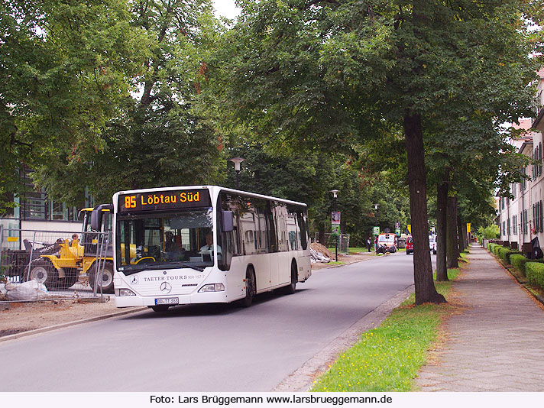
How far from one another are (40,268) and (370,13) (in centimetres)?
1171

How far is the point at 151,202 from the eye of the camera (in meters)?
15.2

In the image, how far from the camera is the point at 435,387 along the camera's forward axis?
6.61 meters

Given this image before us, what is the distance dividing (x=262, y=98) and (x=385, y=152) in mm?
6682

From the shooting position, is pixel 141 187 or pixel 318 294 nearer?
pixel 318 294

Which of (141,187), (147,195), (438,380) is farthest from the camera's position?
(141,187)

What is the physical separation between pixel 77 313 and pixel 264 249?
5.51m

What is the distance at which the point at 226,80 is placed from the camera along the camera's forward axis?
14866 millimetres

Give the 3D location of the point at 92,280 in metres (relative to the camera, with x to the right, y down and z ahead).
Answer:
(-5.82, 2.50, 20.76)

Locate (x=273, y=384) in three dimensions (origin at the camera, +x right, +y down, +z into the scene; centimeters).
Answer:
(2, 208, 736)

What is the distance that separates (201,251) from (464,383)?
29.2 feet

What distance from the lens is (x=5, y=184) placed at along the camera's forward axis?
63.4 feet

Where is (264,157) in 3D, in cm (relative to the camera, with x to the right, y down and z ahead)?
(-52, -332, 4593)

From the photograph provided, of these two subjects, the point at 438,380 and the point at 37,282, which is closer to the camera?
the point at 438,380

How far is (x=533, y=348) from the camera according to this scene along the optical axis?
923 cm

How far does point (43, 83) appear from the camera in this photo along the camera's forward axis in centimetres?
1657

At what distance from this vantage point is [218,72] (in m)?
15.7

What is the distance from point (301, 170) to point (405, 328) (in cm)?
3364

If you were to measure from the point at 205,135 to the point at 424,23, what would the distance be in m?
17.3

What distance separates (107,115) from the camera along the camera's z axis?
68.5ft

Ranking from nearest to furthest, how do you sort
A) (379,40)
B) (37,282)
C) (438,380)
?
1. (438,380)
2. (379,40)
3. (37,282)

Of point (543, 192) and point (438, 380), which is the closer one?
point (438, 380)

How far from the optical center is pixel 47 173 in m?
27.9
